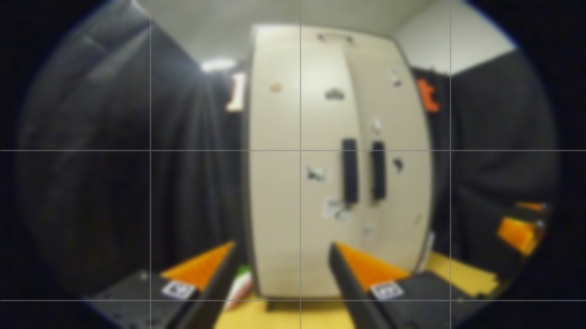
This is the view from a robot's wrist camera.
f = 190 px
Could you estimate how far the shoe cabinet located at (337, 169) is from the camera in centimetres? Maybe 33.9 centimeters.
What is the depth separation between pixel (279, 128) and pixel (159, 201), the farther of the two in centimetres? About 21.6 centimeters further away.
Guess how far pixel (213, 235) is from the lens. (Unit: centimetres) About 92.8 centimeters.
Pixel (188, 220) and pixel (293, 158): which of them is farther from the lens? Pixel (188, 220) lies farther out.
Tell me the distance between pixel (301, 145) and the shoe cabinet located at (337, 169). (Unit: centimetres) 8.8 centimeters
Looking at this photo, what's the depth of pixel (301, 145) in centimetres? Its depth is about 35.1 centimeters.
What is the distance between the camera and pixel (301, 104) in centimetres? 35.9 centimeters from the camera.
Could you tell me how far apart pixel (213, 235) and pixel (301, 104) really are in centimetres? About 96.6 centimeters.
